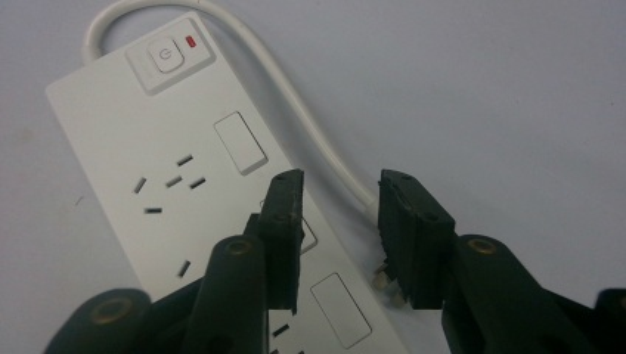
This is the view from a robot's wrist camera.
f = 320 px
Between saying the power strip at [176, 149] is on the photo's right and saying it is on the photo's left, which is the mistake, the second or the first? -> the first
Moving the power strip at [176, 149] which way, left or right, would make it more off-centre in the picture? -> left
